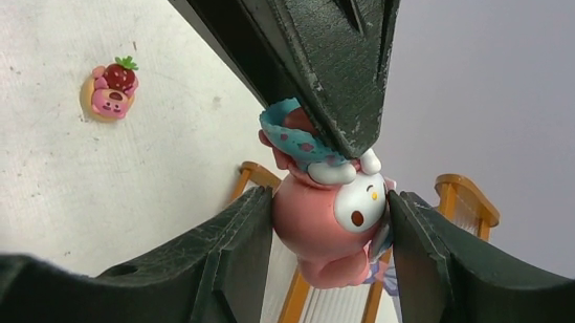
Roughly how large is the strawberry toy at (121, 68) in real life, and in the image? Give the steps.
True size ~ 3.6 cm
Edges: (116, 89), (124, 57)
Size in the image = sqrt((124 - 116)**2 + (89 - 57)**2) = 33 px
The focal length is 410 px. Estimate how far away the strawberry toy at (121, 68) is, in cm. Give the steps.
Distance from the camera = focal length * true size / size in the image = 410 * 3.6 / 33 = 44.7 cm
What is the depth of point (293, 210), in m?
0.133
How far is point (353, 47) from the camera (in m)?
0.108
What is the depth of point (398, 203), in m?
0.122
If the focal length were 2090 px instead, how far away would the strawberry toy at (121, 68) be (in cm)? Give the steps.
Distance from the camera = focal length * true size / size in the image = 2090 * 3.6 / 33 = 228.0 cm
